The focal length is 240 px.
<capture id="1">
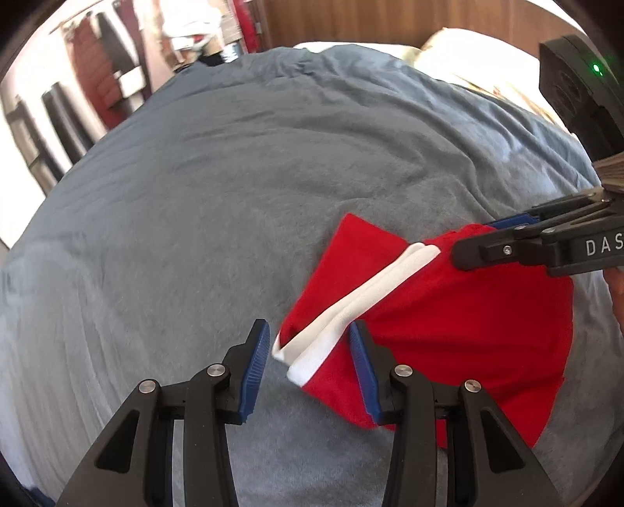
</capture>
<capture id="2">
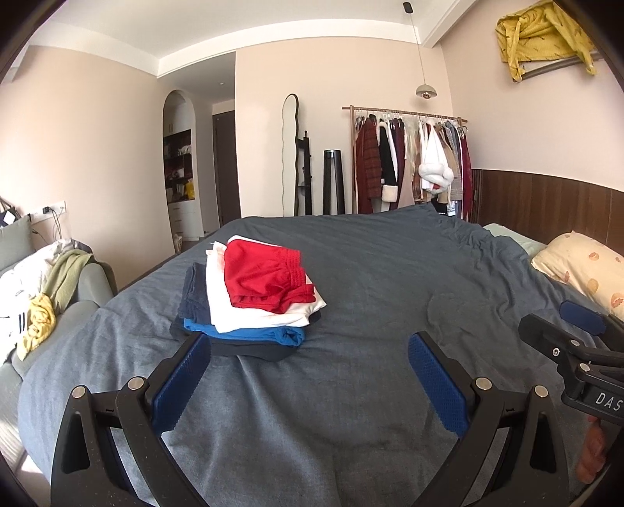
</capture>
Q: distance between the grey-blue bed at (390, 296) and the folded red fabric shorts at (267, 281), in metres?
0.361
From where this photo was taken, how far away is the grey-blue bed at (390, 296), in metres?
0.608
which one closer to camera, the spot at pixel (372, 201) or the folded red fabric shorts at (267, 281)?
folded red fabric shorts at (267, 281)
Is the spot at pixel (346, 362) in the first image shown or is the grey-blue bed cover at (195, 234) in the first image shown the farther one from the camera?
grey-blue bed cover at (195, 234) in the first image shown
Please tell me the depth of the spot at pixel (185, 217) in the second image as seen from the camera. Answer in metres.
3.273
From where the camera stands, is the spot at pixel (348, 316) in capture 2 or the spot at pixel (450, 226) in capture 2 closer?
spot at pixel (348, 316) in capture 2
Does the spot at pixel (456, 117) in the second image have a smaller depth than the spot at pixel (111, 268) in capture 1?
no
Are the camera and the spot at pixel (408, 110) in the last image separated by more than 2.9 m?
no
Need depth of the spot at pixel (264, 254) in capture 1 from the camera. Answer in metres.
0.191
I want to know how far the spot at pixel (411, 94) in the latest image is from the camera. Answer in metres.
1.629
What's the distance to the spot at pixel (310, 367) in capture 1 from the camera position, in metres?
0.112
